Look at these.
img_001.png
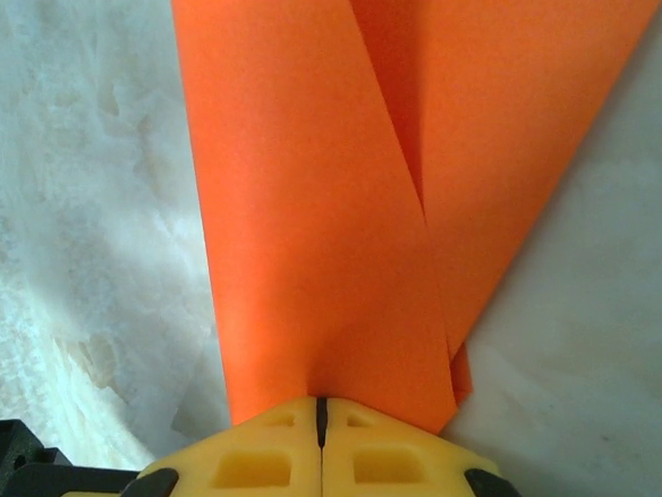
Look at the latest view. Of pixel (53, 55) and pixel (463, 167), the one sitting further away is pixel (53, 55).
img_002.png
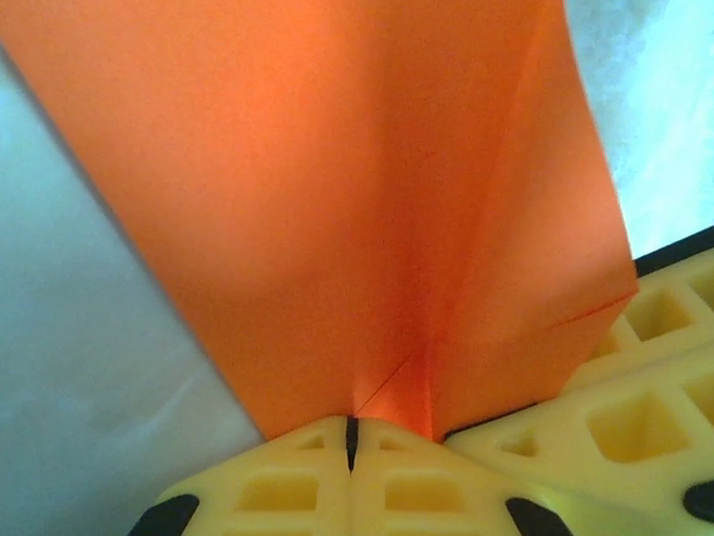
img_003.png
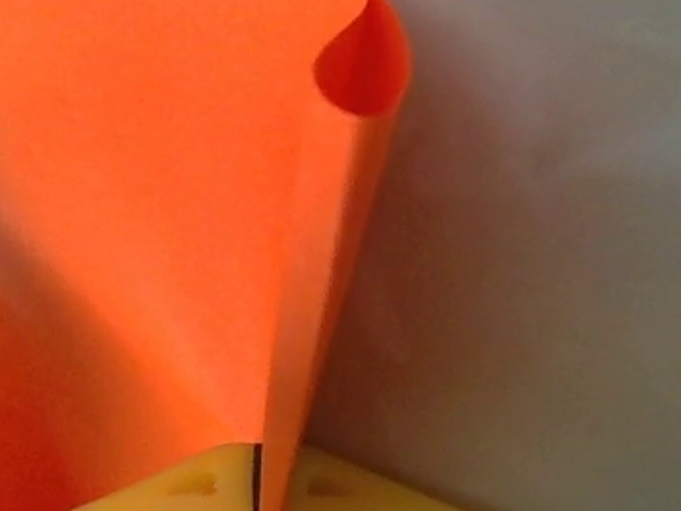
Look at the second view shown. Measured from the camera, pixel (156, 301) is 6.5 cm away.
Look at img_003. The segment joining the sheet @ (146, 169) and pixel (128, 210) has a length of 0.7 cm.
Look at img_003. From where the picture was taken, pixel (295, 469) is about 8.4 cm away.
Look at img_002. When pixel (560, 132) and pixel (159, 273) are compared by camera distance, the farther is pixel (560, 132).
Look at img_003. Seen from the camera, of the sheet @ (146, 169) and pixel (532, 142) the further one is the sheet @ (146, 169).
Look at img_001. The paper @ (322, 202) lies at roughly 7.9 cm from the camera.
